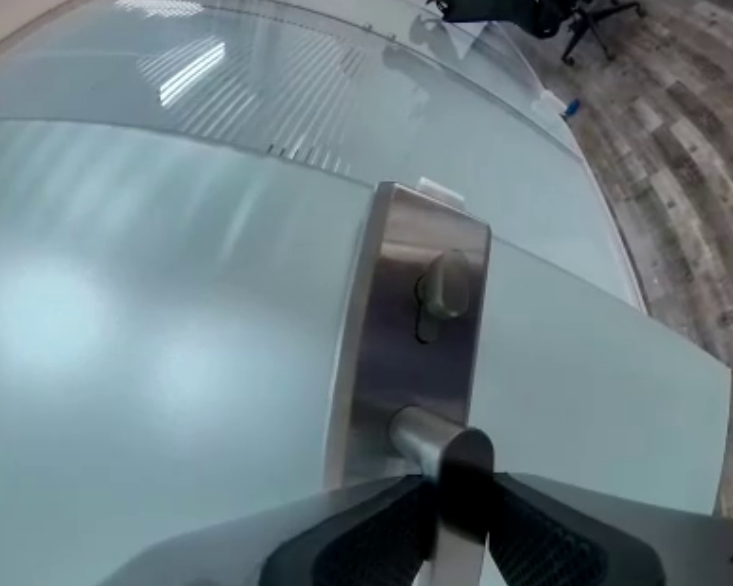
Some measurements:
What is the distance between the camera and the surface at [567, 91]?
[A] 54.9 inches [B] 16.8 inches [C] 9.3 inches [D] 30.4 inches
[A] 54.9 inches

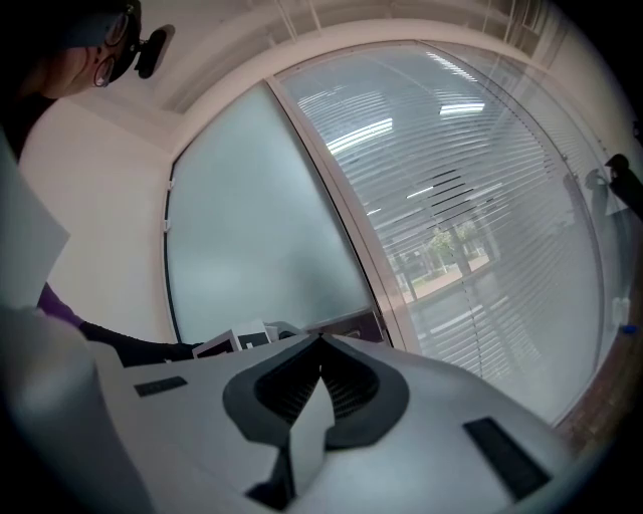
What is the distance between the camera and the surface at [351, 275]?
[A] 9.1 inches [B] 14.6 inches [C] 37.5 inches [D] 23.4 inches
[B] 14.6 inches

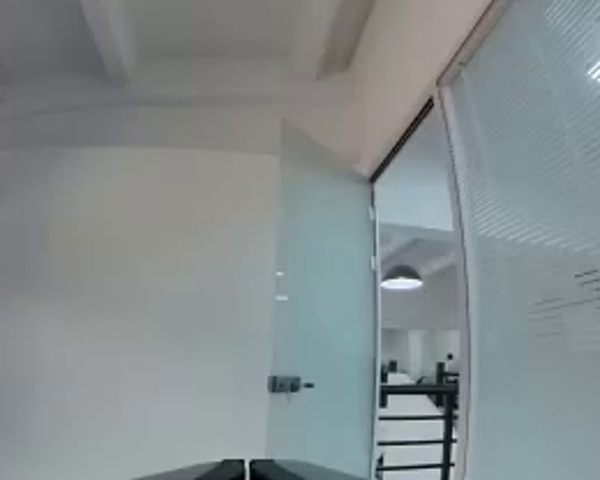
What is the distance between the camera and the small metal handle @ [287, 384]?
[A] 55.2 inches [B] 148.2 inches [C] 33.7 inches [D] 90.5 inches
[A] 55.2 inches

